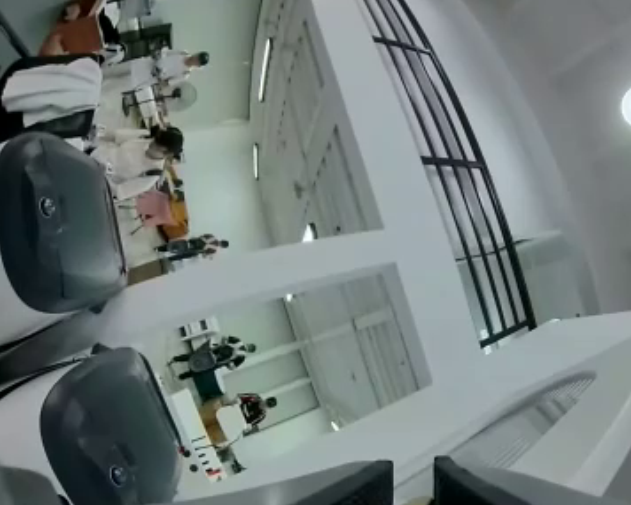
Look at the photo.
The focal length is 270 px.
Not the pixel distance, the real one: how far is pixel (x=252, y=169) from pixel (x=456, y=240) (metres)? around 5.97m
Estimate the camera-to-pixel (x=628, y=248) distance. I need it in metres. around 2.03m
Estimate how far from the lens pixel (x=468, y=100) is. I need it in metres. around 2.90m
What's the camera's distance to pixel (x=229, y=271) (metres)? around 1.37m
